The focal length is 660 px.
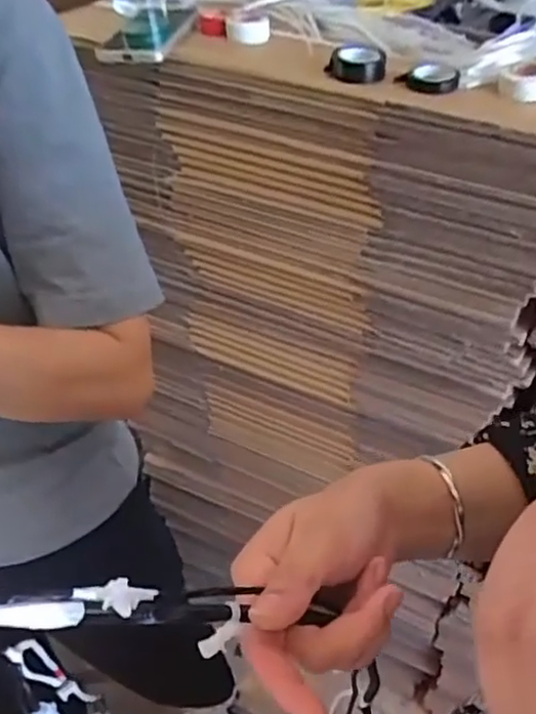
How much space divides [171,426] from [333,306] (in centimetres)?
47.9

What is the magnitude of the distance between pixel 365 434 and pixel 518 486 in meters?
0.575

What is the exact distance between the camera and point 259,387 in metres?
1.049

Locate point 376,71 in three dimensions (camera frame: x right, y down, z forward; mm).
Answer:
(113, -272, 731)

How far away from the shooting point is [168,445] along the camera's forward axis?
1275 mm

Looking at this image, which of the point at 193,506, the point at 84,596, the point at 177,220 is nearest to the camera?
the point at 84,596

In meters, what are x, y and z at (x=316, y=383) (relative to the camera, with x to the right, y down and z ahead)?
(0.074, 0.047, 0.983)

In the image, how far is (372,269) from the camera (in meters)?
0.813

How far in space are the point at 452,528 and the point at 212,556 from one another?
114.8 cm

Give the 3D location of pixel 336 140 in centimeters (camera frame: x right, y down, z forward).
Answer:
(7.7, -21.6, 76.1)

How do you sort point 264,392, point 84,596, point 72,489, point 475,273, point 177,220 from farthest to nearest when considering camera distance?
point 264,392 → point 177,220 → point 475,273 → point 72,489 → point 84,596

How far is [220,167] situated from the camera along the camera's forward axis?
87.0cm

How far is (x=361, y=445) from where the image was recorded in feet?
3.232

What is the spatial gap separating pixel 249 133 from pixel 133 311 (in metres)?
0.344

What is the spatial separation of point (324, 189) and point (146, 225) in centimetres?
29.3

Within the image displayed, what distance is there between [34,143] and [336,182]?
1.192 ft

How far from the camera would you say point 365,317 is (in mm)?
847

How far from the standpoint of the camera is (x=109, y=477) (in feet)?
2.298

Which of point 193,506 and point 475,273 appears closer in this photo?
point 475,273

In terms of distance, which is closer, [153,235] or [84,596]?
[84,596]

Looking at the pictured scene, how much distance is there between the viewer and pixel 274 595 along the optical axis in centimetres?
27.0

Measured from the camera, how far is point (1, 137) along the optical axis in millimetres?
499

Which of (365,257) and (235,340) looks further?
(235,340)
